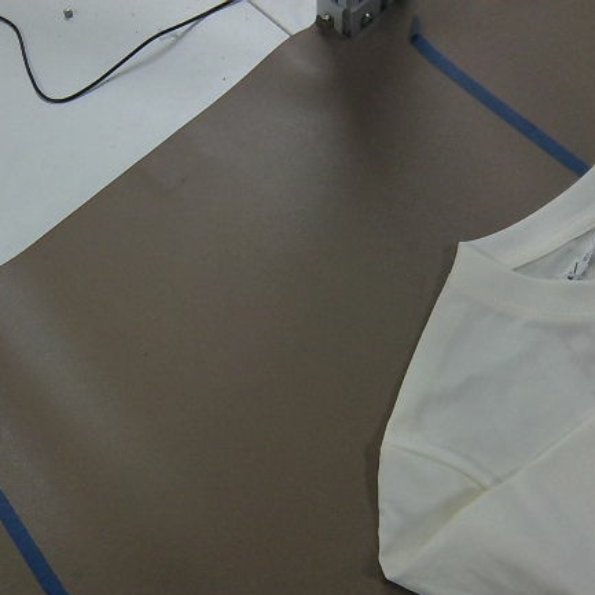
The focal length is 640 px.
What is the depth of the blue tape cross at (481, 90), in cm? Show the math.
True size ~ 15.3 cm
Opposite edges: (411, 30), (580, 175)
Apparent size = sqrt((580 - 411)**2 + (175 - 30)**2) = 223 px
Depth = focal length * true size / apparent size = 640 * 15.3 / 223 = 43.9 cm
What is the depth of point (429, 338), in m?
0.370
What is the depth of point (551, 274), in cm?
37.1
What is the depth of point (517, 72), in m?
0.422
